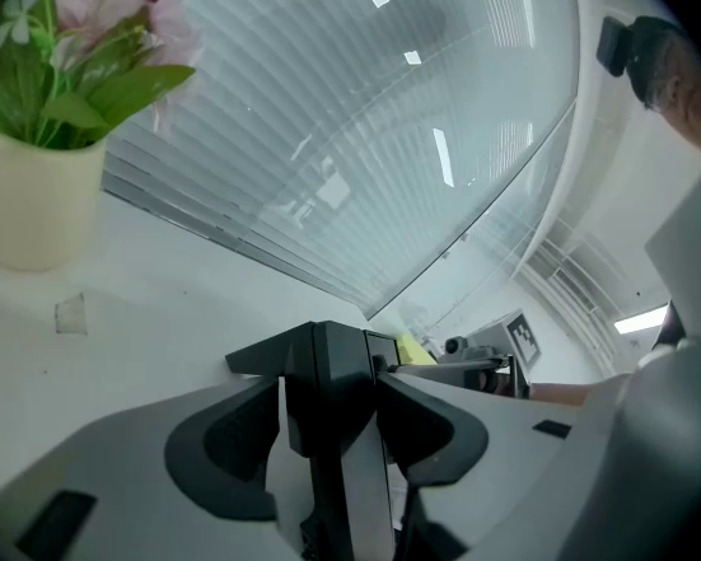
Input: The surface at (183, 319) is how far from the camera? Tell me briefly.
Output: Roughly 5.3 inches.
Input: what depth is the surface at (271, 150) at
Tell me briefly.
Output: The depth is 8.7 inches.
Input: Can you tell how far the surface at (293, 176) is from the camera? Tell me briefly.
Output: 10.4 inches from the camera.
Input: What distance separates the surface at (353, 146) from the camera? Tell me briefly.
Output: Somewhere near 10.8 inches.
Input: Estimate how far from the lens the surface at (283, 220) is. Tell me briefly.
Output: 12.1 inches from the camera.
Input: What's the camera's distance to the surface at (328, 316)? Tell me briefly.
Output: It's 15.4 inches away.
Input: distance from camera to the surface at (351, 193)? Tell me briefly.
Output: The camera is 13.4 inches from the surface at (351, 193).
